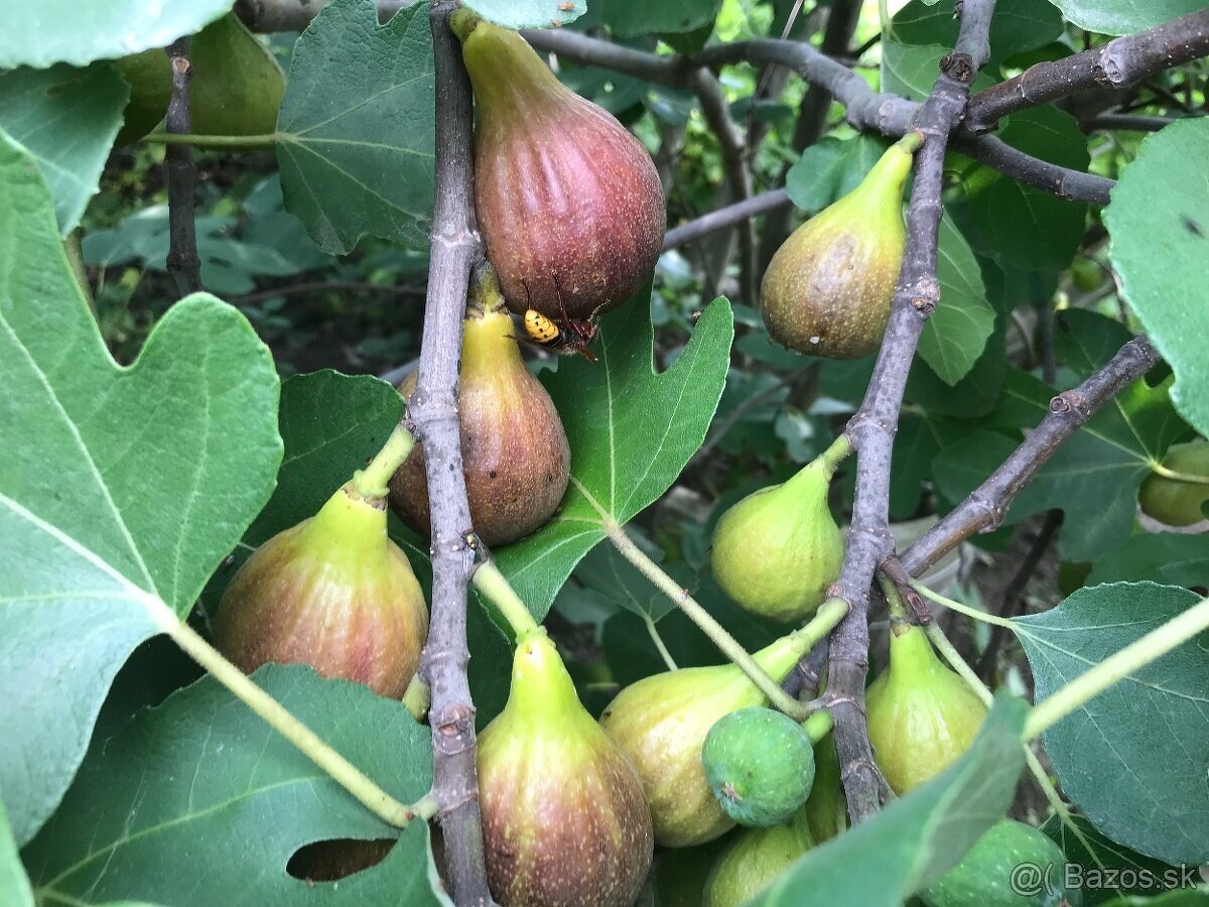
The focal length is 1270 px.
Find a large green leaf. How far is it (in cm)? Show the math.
Position in the image: (621, 436)
Endpoints: (524, 599), (717, 298)
Size in pixels = √((717 - 524)² + (599 - 298)²) = 358 px
Real size ≈ 8.6 cm
Distance = focal length × real size / size in pixels = 1270 × 8.6 / 358 = 30.5 cm
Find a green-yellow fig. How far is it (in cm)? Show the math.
Position in the image: (842, 266)
Endpoints: (797, 349), (913, 135)
Size in pixels = √((913 - 797)² + (349 - 135)²) = 243 px
Real size ≈ 6.3 cm
Distance = focal length × real size / size in pixels = 1270 × 6.3 / 243 = 32.9 cm
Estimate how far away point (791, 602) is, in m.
0.312
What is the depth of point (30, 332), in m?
0.229
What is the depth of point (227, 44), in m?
0.360
